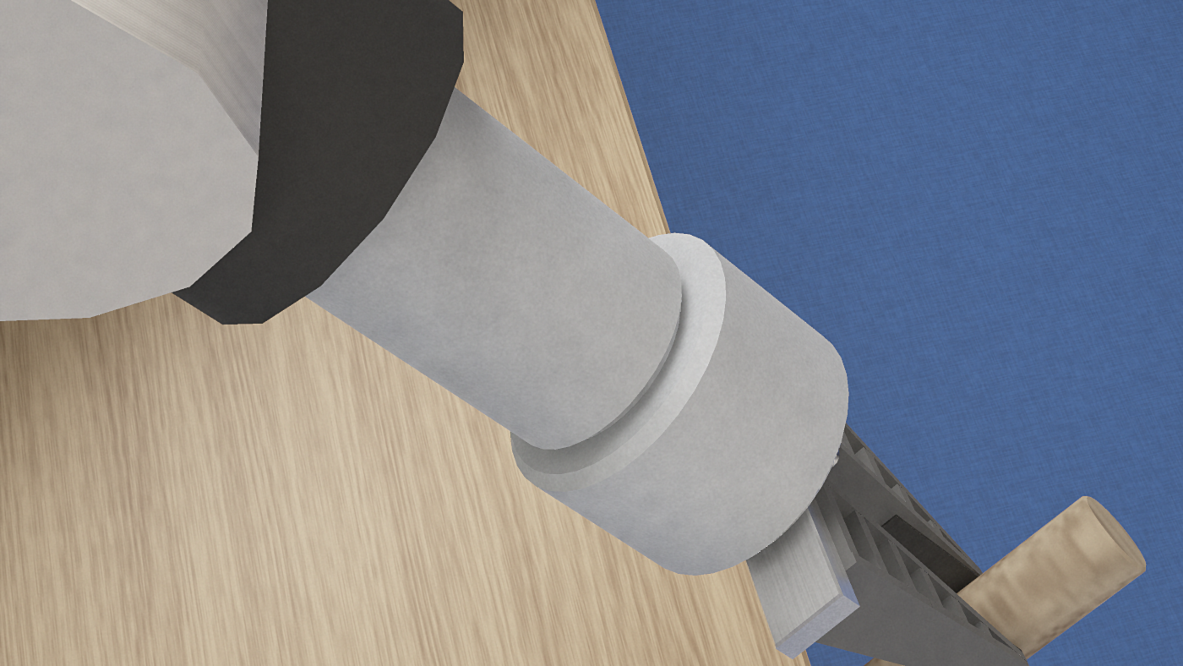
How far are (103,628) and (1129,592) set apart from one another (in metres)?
0.942

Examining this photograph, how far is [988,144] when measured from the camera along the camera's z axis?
57.96 inches

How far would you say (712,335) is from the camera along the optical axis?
1.047 ft

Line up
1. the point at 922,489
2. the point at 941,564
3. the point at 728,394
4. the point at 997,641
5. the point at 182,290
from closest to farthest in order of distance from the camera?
the point at 182,290 → the point at 728,394 → the point at 997,641 → the point at 941,564 → the point at 922,489

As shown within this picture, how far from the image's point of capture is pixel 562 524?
53.7 cm

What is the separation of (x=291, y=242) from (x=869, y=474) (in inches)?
6.50

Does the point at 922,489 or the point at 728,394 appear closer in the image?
the point at 728,394

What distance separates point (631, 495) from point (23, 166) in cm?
13.1

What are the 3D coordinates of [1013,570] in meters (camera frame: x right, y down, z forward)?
(0.096, 0.054, 0.396)

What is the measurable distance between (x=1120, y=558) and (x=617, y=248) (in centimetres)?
14.8

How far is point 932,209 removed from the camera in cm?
144.1

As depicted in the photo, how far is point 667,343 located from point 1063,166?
1215mm

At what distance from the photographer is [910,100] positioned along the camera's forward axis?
4.902 feet

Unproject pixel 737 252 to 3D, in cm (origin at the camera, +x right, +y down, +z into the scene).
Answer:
(11.9, -6.6, 142.0)

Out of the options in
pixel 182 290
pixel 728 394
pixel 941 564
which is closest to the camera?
pixel 182 290

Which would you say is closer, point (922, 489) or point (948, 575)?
point (948, 575)

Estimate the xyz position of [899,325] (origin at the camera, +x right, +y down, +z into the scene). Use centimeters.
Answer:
(24.7, -0.6, 138.8)

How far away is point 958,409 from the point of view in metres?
1.353

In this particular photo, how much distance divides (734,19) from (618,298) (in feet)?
4.127

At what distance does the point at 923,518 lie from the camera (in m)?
0.402

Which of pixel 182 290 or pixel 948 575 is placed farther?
pixel 948 575

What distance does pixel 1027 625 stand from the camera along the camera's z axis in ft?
1.290

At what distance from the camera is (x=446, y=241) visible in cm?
29.2
